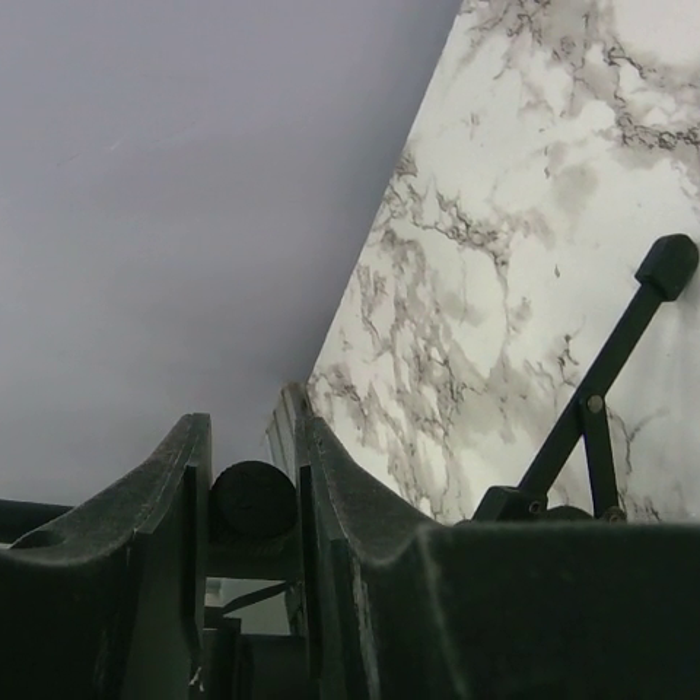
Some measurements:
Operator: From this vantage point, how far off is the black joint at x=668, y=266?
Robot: 7.6 inches
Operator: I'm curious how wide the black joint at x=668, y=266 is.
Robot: 0.6 inches
